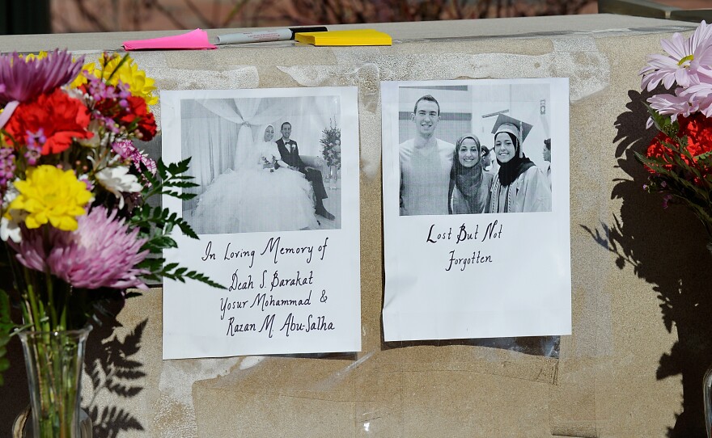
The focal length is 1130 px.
Input: At what distance from the camera does the black pen appear (feet)?
Output: 4.3
Input: Give me the range from the camera to the black and white wedding photo at 262,163. In feet, please.
Output: 4.1
Input: How far off is the spot at 248,229 from the red carnation at 51,121 (feet)?
Output: 1.0
Input: Which is farther from the spot the photo was taken from, the spot at 177,56 or the red carnation at 51,121?
Output: spot at 177,56
Input: From where this photo was taken, how far away is the spot at 338,116 (feet)?
Output: 4.1
Input: need distance the spot at 557,277 to the black and white wedding photo at 262,163
In feet, please.
Output: 1.2
Input: What's the depth to the spot at 557,277 (feet)?
Output: 4.2
Input: Give me the range from the camera to the spot at 248,229. In feet, please.
Output: 4.1
